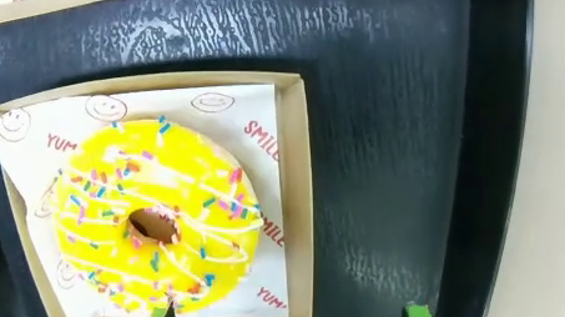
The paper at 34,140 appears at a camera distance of 17cm.
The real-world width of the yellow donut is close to 9cm.
